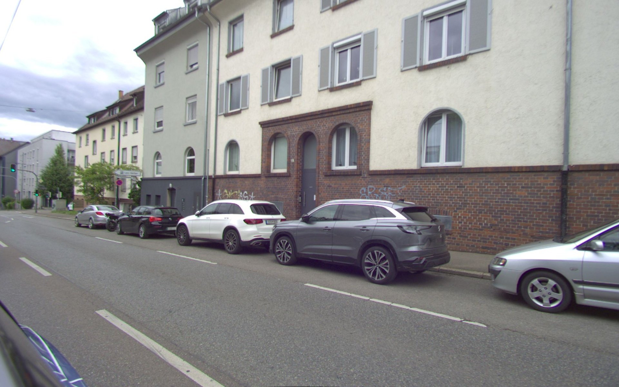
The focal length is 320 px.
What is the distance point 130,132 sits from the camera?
33474 mm

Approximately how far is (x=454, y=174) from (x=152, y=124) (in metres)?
21.0

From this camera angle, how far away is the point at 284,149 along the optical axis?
1450cm

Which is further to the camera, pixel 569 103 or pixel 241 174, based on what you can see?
pixel 241 174

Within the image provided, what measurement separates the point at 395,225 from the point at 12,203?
88443 mm

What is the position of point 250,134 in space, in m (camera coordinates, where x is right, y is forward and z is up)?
(-2.66, 15.71, 2.74)

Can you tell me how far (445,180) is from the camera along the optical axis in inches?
377

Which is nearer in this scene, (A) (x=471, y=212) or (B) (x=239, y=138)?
(A) (x=471, y=212)

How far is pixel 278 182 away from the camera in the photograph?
14202 millimetres

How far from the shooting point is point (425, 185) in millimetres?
9938

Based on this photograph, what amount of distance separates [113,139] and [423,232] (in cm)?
3943

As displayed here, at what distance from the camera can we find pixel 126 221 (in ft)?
48.2

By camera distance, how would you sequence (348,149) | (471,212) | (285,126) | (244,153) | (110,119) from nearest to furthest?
(471,212) < (348,149) < (285,126) < (244,153) < (110,119)

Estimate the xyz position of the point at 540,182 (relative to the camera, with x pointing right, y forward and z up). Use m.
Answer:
(5.89, 8.05, 0.24)

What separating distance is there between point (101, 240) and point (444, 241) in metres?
13.2

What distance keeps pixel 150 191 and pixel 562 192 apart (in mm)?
23045

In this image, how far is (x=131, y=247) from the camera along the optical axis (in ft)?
36.4

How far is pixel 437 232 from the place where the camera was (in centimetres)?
607

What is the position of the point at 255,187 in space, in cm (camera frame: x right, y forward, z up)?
(-232, 1527, 23)

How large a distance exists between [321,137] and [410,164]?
3839 millimetres

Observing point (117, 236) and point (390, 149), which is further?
point (117, 236)

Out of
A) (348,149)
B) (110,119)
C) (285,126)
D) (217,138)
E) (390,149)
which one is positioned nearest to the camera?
(390,149)

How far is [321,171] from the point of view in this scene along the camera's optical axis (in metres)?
12.7
